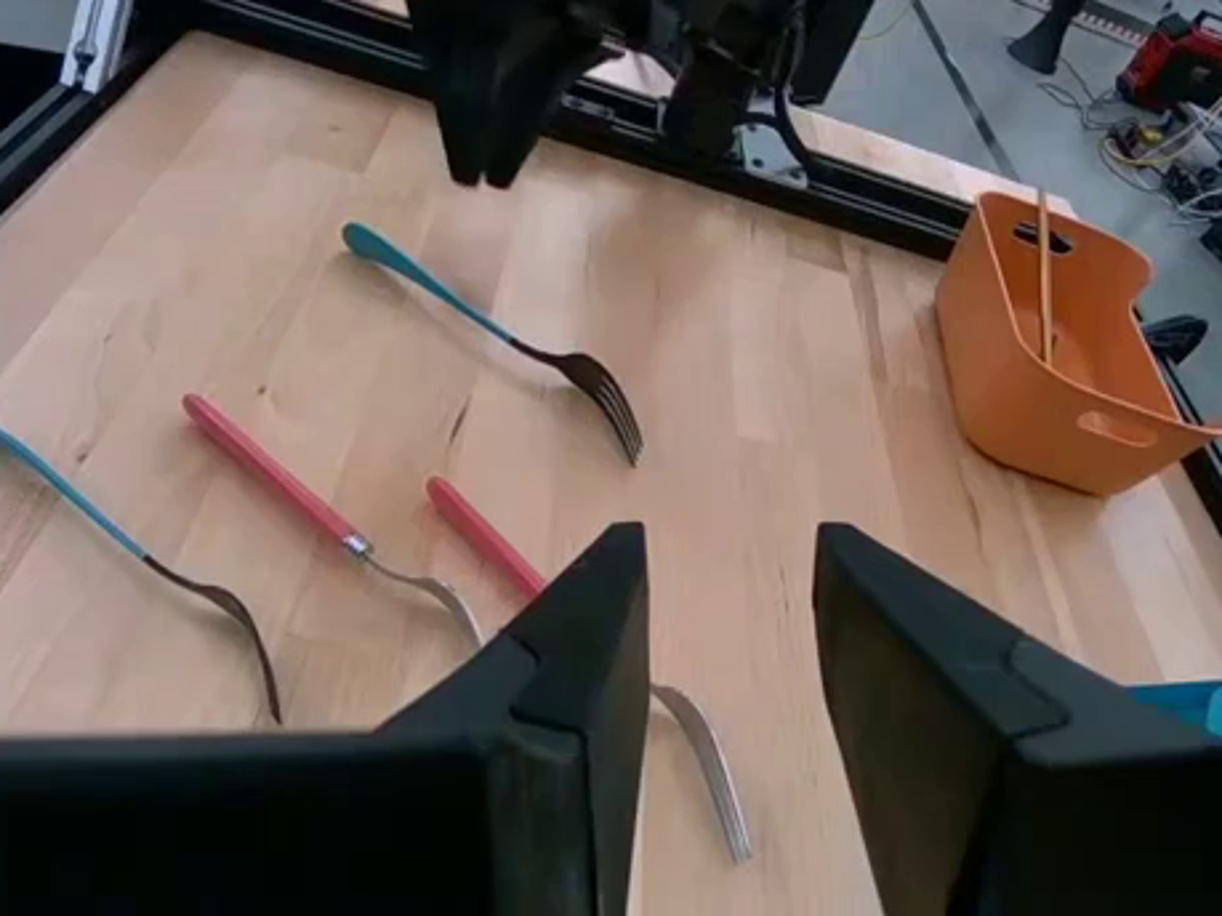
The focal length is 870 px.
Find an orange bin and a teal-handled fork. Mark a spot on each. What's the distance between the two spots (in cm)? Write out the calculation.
Orange bin: at (1068, 414), depth ≈ 47.6 cm
Teal-handled fork: at (584, 371), depth ≈ 44.1 cm
Gap in the image plane ≈ 26.6 cm
Depth gap = 47.6 - 44.1 = 3.5 cm
Straight-line distance = sqrt(gap in the image plane^2 + depth gap^2) = sqrt(26.6^2 + 3.5^2) = 26.8 cm
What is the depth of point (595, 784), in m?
0.064
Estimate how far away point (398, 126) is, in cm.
56.5
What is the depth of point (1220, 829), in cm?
4.1
